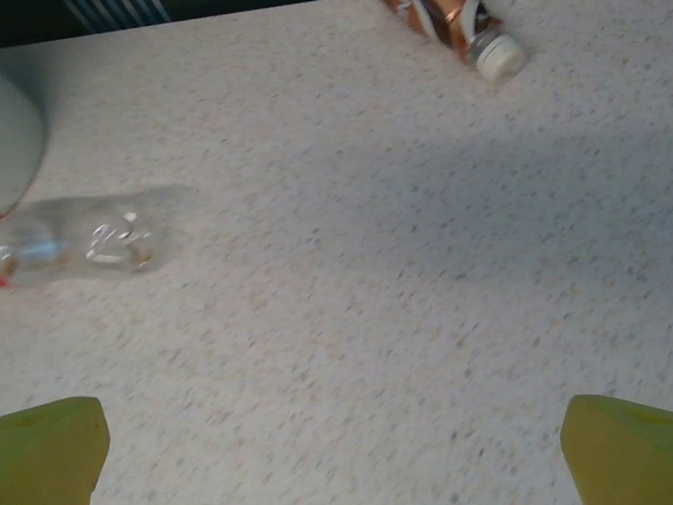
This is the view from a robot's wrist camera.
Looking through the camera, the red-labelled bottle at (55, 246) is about 0.34 meters away.
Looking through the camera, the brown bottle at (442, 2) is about 0.34 meters away.
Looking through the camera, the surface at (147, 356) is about 0.33 meters away.
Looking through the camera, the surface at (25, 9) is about 0.53 meters away.
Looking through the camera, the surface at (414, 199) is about 0.33 meters away.
